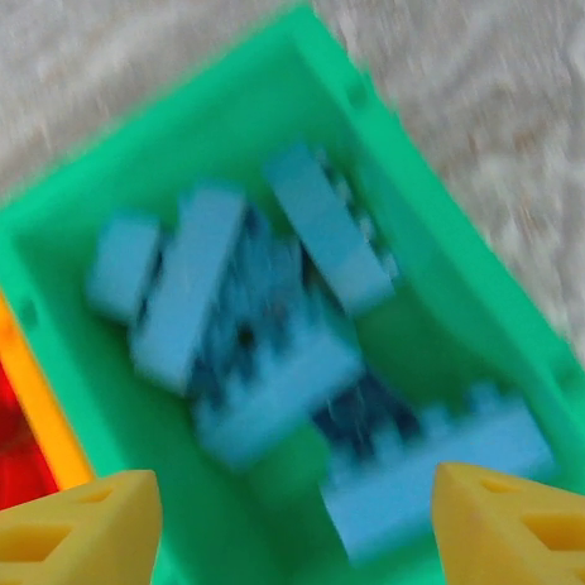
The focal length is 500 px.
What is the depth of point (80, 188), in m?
0.14
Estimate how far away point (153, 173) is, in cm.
15.4
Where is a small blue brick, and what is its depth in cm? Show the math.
Position in the image: (129, 245)
Opposite edges: (110, 318), (138, 215)
Span in the image = sqrt((138 - 110)^2 + (318 - 215)^2) = 107 px
Physical span ≈ 3.5 cm
Depth = focal length * physical span / span in the image = 500 * 3.5 / 107 = 16.4 cm
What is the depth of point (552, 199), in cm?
19.5
